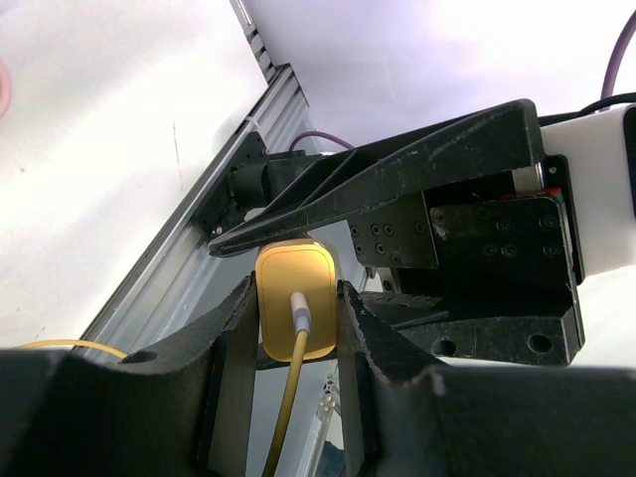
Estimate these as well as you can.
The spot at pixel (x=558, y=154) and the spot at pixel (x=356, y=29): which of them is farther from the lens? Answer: spot at pixel (x=356, y=29)
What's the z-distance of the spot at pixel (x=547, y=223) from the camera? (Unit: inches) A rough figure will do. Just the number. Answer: 5
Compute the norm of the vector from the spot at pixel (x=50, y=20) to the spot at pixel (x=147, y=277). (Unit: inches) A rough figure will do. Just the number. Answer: 10
